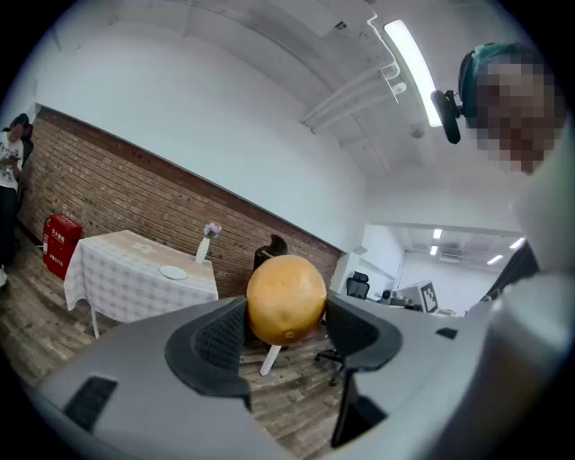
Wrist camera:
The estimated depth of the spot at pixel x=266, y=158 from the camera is 1.4 meters.
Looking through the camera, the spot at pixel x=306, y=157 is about 1.7 meters away.
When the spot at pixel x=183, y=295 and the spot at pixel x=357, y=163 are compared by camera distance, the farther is the spot at pixel x=357, y=163.
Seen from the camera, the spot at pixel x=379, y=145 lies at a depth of 1.9 meters.
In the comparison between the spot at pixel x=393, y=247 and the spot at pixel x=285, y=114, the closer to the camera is the spot at pixel x=285, y=114.
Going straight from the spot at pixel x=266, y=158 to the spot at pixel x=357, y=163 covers 2.0 meters.
